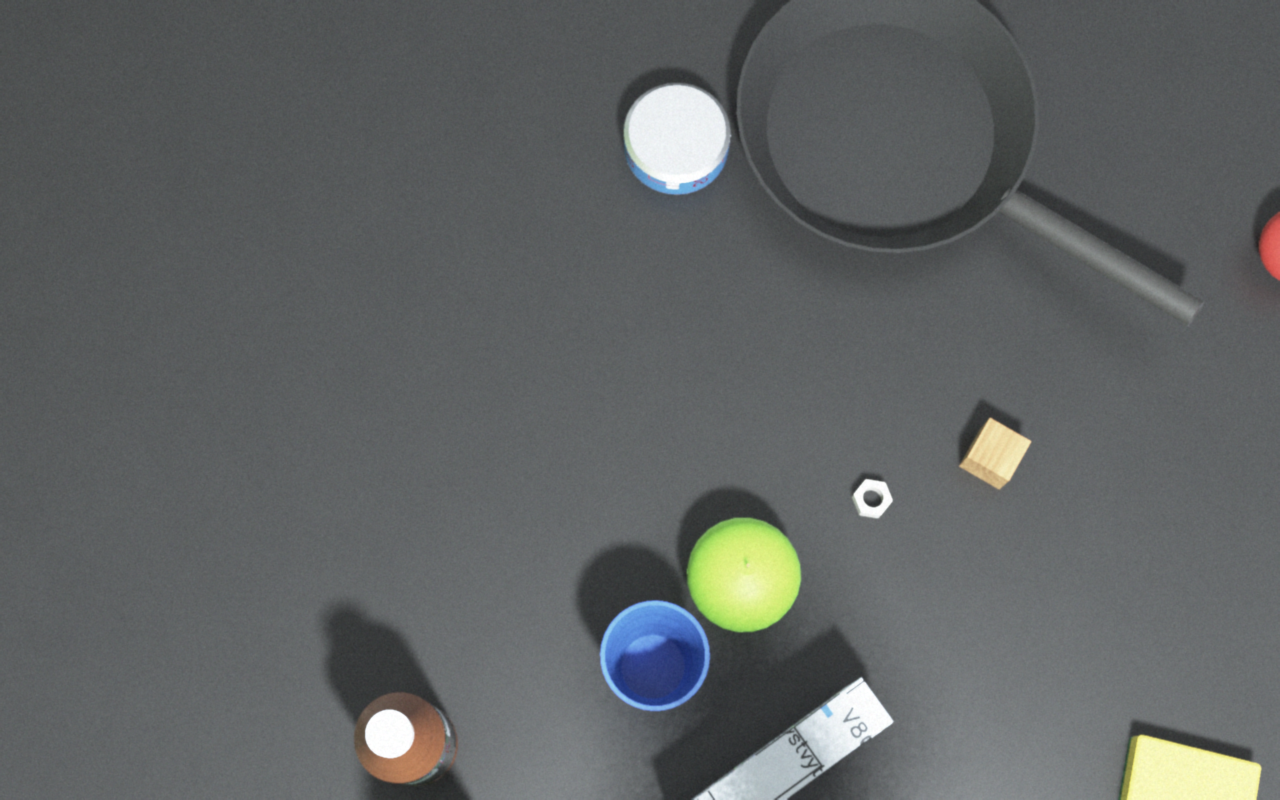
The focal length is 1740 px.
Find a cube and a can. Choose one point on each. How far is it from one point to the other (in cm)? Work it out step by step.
Cube: at (995, 453), depth ≈ 132.2 cm
Can: at (676, 138), depth ≈ 138.0 cm
Offset across the image ≈ 34.6 cm
Depth offset = 138.0 − 132.2 = 5.8 cm
Straight-line distance = √(offset across the image² + depth offset²) = √(34.6² + 5.8²) = 35.1 cm
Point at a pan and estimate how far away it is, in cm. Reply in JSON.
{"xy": [907, 131], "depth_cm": 141.7}
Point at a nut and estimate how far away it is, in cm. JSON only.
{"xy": [880, 491], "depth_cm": 134.0}
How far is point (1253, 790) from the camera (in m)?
1.271
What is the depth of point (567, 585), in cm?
133.0
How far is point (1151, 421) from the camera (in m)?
1.365
